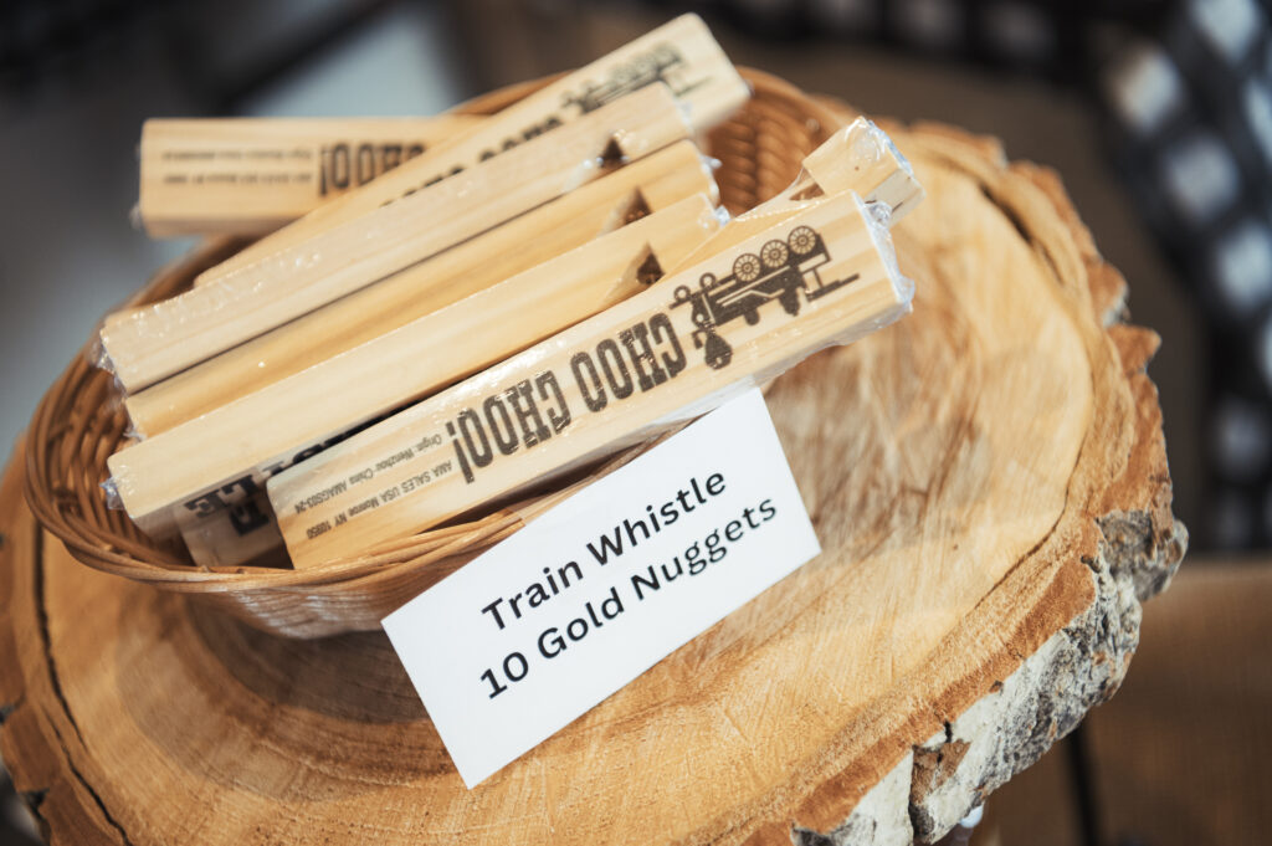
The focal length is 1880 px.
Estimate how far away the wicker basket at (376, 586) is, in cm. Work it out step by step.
Edge pixels: (762, 72), (241, 619)
Physical size ≈ 16.6 cm
Size in the image = √((762 - 241)² + (619 - 72)²) = 755 px
Depth = focal length · physical size / size in the image = 1880 · 16.6 / 755 = 41.3 cm
